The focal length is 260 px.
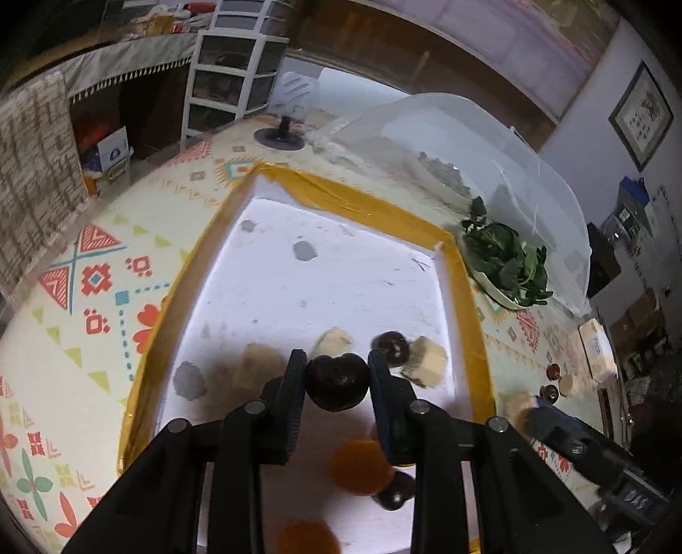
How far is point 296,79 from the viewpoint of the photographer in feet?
0.928

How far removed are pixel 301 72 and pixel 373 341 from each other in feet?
4.808

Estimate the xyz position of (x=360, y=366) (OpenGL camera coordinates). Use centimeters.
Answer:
(0.9, -3.3, -10.8)

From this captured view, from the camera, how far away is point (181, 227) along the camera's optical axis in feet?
0.656

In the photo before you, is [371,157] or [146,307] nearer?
[146,307]

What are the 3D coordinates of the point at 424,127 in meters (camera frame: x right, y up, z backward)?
(0.152, 0.285, -0.381)

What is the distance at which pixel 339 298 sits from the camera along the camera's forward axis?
0.218 m

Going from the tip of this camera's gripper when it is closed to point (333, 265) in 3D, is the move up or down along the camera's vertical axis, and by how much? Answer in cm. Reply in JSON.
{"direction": "up", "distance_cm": 5.6}

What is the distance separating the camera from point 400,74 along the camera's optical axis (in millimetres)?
1003

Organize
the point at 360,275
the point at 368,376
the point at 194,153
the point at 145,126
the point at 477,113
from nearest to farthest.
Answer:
1. the point at 368,376
2. the point at 360,275
3. the point at 194,153
4. the point at 477,113
5. the point at 145,126

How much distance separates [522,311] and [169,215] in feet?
1.589

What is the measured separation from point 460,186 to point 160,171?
20.95 inches

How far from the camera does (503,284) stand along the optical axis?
11.19 inches

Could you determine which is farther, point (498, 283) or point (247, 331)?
point (498, 283)

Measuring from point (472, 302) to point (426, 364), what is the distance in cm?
9.0

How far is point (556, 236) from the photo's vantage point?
422 millimetres

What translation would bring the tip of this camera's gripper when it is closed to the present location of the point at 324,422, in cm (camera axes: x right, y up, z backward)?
(-0.9, -5.1, -2.4)

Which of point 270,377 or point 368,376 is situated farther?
point 270,377

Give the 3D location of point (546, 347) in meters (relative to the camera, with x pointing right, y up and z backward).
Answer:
(0.336, -0.095, -0.318)

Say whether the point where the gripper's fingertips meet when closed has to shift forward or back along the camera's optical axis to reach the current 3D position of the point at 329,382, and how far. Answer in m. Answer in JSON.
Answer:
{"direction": "back", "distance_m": 0.027}

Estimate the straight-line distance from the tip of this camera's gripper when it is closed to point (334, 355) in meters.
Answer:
0.031

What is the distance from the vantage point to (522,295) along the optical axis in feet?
1.062

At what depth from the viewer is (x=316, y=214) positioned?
0.874 feet

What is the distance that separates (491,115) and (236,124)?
0.471 meters

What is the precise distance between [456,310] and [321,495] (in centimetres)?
20.3

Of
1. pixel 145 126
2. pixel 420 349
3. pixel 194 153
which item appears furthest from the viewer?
pixel 145 126

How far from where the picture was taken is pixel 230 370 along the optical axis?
0.496ft
